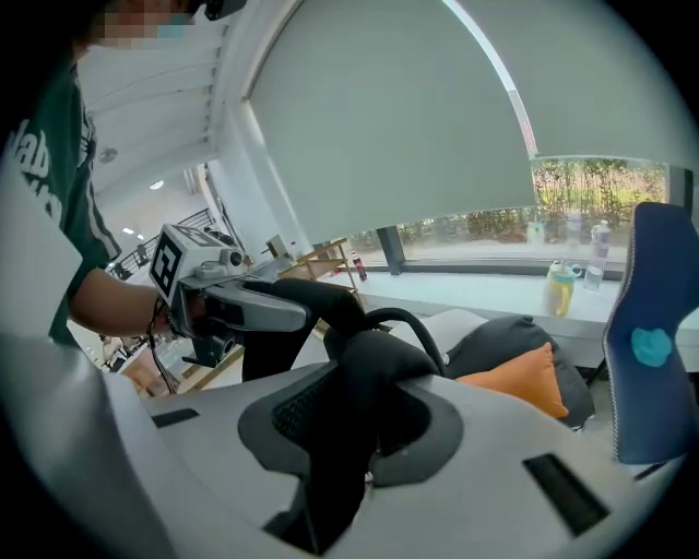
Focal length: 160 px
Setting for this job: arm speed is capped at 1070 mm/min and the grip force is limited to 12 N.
**Compare the surface at [291, 135] with the point seen at [471, 320]: which one is closer to the camera? Use a full sentence.**
Of the point seen at [471, 320] and the surface at [291, 135], the one nearer the lens is the point seen at [471, 320].

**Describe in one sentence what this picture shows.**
A wide fisheye view of a bright room shows a person in a green shirt at the left with a handheld device bearing a black-and-white marker, and cushions, a blue chair back and bottles near a window with lowered blinds.

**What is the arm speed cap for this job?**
1070 mm/min

**Estimate the real-world distance between the surface at [291, 135] and the point seen at [471, 320]. (in mm) Use a full sentence.**
The surface at [291, 135] and the point seen at [471, 320] sit about 1877 millimeters from each other.

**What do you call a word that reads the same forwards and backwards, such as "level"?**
A palindrome

**Which one's nearer, the surface at [401, 222] or the surface at [407, 236]? Use a full sentence.**
Checking the surface at [401, 222] against the surface at [407, 236], the one with less depth is the surface at [401, 222].

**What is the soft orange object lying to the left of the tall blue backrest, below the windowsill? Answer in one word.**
Pillow

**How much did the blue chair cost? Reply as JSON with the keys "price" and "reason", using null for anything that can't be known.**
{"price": null, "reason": "The photo does not show what the chair cost."}

